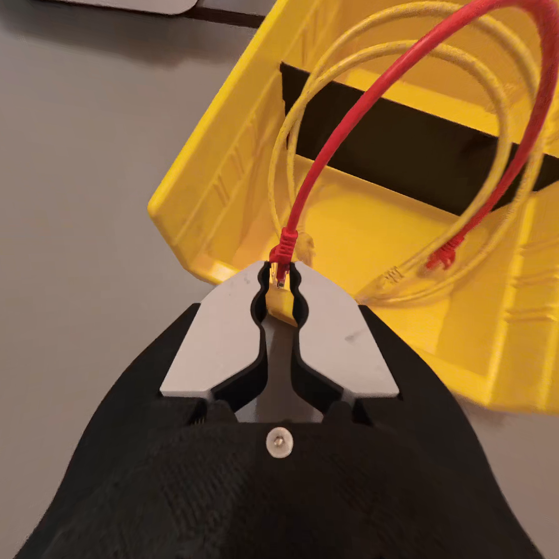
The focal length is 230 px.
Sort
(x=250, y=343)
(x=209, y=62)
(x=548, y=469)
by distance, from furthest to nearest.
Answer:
1. (x=209, y=62)
2. (x=548, y=469)
3. (x=250, y=343)

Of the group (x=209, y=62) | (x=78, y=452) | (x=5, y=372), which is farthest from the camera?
(x=209, y=62)

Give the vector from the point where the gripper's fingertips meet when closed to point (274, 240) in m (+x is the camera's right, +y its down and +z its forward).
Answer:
(-0.005, -0.028, 0.069)

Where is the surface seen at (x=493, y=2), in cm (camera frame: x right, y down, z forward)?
(6.8, -8.8, 7.5)

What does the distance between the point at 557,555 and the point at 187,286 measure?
0.329m

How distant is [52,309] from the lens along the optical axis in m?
0.204

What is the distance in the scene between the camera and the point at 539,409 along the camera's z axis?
0.362 ft

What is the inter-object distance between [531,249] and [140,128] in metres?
0.349

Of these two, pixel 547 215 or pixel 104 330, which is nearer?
pixel 547 215

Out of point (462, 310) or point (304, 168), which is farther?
point (304, 168)

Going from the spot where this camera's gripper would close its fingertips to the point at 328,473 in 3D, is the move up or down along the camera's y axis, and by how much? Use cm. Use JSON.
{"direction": "down", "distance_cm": 4.6}

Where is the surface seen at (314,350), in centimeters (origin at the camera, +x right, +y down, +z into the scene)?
(1.1, 2.3, 7.6)

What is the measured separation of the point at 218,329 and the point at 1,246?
10.91 inches

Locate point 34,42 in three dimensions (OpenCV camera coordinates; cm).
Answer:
(-28.6, -27.7, 27.4)

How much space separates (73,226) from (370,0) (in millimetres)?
338

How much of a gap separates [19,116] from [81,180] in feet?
0.372

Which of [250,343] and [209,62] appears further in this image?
[209,62]

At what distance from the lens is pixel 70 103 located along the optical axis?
0.832 feet

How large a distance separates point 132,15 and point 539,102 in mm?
416

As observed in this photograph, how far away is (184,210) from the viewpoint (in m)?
0.128

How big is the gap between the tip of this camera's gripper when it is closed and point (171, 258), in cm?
12.0

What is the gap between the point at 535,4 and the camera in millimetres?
79

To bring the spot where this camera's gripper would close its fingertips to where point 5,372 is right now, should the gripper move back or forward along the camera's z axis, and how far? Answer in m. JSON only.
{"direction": "forward", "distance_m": 0.048}

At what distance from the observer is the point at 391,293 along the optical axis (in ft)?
0.652

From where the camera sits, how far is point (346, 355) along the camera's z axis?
0.243 feet

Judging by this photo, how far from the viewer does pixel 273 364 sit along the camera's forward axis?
0.191 m

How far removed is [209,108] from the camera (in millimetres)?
123
